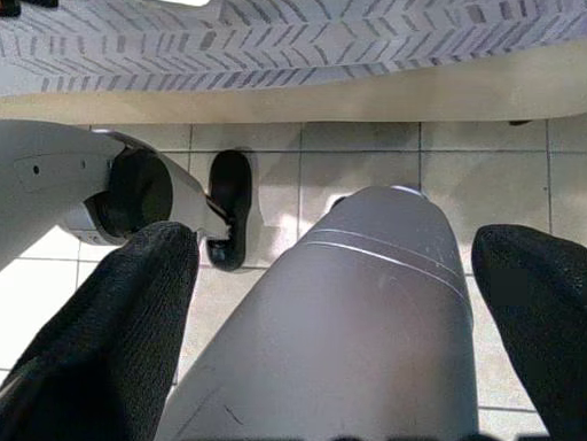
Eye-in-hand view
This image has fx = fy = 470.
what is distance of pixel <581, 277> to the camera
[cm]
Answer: The camera is 7.1 cm from pixel <581, 277>.
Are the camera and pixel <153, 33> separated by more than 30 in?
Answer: no
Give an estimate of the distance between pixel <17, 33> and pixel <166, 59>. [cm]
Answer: My estimate is 12.3 cm.
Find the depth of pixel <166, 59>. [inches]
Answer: About 16.7 in.
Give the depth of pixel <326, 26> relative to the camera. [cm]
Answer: The depth is 36.2 cm.
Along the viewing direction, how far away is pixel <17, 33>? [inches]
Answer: Approximately 15.7 in.
